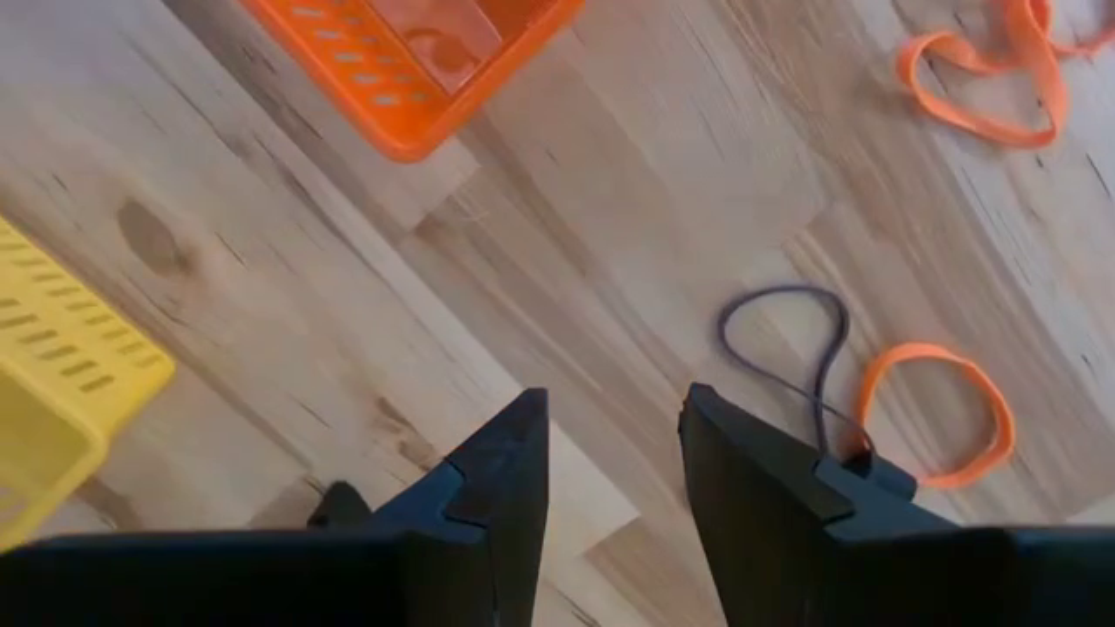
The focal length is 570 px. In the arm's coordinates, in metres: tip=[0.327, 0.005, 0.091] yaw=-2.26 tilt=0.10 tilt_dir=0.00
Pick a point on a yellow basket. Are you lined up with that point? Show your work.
Yellow basket: pixel (61, 375)
Where the gripper would land: (615, 288)
Error right in the picture ≈ -0.165 m
Error up in the picture ≈ -0.015 m
Picture right, in the arm's axes = (cos(yaw), sin(yaw)) = (cos(-2.26), sin(-2.26)) = (-0.636, -0.772)
Picture up, in the arm's axes = (-sin(yaw), cos(yaw)) = (0.772, -0.636)
Move = error right × picture right + error up × picture up = -0.165 × (-0.636, -0.772) + (-0.015) × (0.772, -0.636) = (0.093, 0.137) m
Target = tip + move = (0.327, 0.005) + (0.093, 0.137) = (0.420, 0.142) m
Length of the move = √(0.093² + 0.137²) = 0.166 m
Lined up (within 0.02 m)? 0.166 ≥ 0.02, so no
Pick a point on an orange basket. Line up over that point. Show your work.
Orange basket: pixel (412, 70)
Where the gripper would land: (615, 288)
Error right in the picture ≈ -0.066 m
Error up in the picture ≈ 0.072 m
Picture right, in the arm's axes = (cos(yaw), sin(yaw)) = (cos(-2.26), sin(-2.26)) = (-0.636, -0.772)
Picture up, in the arm's axes = (-sin(yaw), cos(yaw)) = (0.772, -0.636)
Move = error right × picture right + error up × picture up = -0.066 × (-0.636, -0.772) + 0.072 × (0.772, -0.636) = (0.098, 0.005) m
Target = tip + move = (0.327, 0.005) + (0.098, 0.005) = (0.425, 0.010) m
Length of the move = √(0.098² + 0.005²) = 0.098 m
Lined up before moving (within 0.02 m)? 0.098 ≥ 0.02, so no
